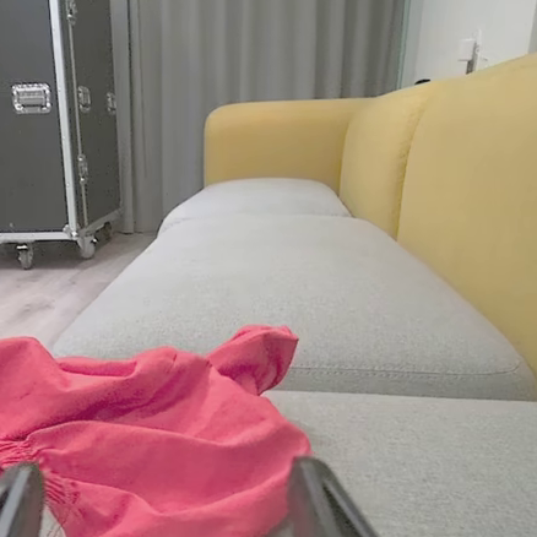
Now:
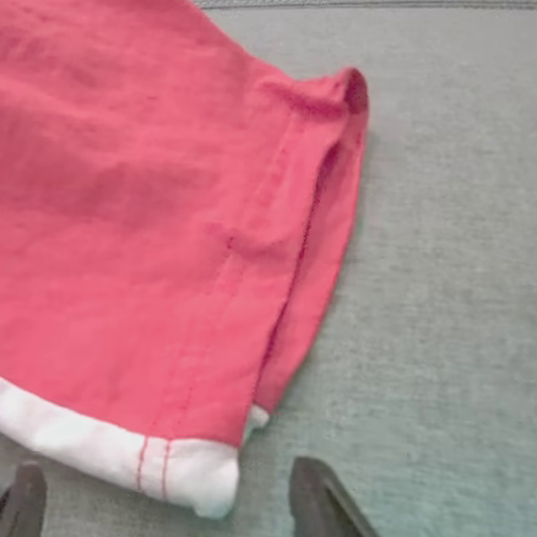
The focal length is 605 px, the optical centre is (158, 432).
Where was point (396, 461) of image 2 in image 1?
out of view
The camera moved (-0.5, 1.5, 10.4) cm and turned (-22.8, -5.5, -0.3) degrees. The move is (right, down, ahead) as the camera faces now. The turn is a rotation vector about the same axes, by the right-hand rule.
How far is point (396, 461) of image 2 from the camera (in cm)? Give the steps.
Same point in image 1: out of view, so can't triangulate
Estimated depth ≈ 11.9 cm
